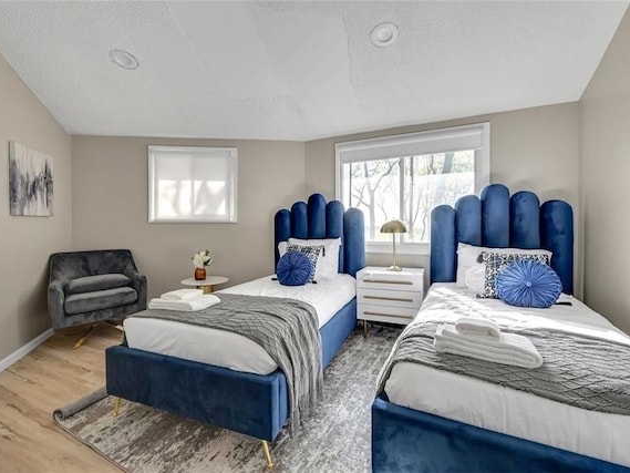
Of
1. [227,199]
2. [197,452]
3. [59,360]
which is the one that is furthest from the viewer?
[227,199]

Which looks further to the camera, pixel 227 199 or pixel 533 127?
pixel 227 199

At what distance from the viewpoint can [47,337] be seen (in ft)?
10.4

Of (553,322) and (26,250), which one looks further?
(26,250)

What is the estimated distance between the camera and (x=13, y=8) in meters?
2.30

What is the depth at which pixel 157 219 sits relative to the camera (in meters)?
3.86

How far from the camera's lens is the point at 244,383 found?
4.87 ft

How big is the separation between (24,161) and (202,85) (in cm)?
181

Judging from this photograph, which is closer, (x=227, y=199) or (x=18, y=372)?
(x=18, y=372)

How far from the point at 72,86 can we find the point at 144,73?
2.67ft

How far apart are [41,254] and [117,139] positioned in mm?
1592

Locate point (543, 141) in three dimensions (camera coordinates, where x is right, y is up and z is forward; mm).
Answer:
(2141, 895, 2881)

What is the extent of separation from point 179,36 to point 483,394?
125 inches

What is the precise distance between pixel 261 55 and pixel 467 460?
300cm

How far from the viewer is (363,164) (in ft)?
12.2

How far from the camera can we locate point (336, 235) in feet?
11.5

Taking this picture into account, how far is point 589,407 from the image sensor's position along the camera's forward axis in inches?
39.4

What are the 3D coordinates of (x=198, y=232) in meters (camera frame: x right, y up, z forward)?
(-1.52, 0.06, 3.95)

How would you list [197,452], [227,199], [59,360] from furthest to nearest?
[227,199], [59,360], [197,452]

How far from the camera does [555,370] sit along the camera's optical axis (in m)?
1.16

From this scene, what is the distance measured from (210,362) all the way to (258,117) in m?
2.79

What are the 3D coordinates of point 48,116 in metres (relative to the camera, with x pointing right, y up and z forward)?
(-2.88, 1.29, 3.25)

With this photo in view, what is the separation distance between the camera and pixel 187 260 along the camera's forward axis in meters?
3.93
